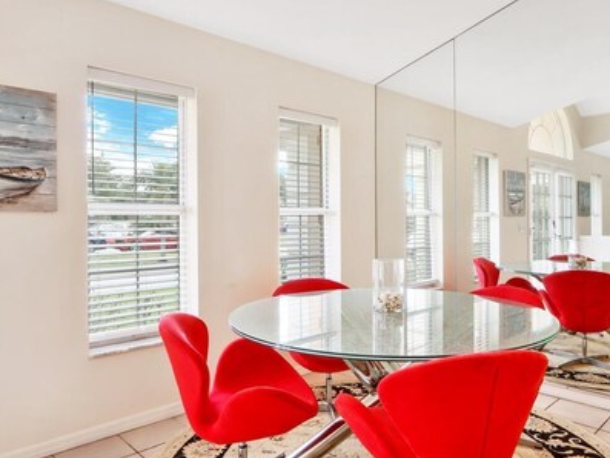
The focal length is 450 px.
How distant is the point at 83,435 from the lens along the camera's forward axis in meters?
2.75

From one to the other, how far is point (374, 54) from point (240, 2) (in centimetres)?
132

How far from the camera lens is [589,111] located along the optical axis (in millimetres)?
2986

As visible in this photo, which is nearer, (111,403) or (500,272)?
(111,403)

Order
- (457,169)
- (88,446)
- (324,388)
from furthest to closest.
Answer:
1. (457,169)
2. (324,388)
3. (88,446)

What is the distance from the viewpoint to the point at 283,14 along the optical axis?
3015 mm

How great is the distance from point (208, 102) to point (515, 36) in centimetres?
249

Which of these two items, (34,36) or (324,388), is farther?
(324,388)

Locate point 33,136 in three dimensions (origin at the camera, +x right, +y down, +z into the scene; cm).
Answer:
(-146, -51, 256)

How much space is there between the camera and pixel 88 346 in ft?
9.16

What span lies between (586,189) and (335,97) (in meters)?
2.21

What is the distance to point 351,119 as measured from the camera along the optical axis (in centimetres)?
422

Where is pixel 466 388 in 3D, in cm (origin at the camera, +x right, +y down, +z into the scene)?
(47, 45, 127)

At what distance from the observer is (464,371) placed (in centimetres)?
125

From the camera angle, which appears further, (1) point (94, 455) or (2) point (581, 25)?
(2) point (581, 25)

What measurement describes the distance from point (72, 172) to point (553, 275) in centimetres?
312

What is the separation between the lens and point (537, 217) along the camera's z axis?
343cm

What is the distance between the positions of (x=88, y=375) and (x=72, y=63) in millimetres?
1813

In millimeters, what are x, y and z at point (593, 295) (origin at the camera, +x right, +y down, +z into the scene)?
(1950, 449, 2894)

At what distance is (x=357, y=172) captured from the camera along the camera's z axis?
428cm

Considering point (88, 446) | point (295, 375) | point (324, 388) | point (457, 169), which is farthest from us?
point (457, 169)

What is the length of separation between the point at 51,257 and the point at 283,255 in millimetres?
1700

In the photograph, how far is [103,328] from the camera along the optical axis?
9.65ft
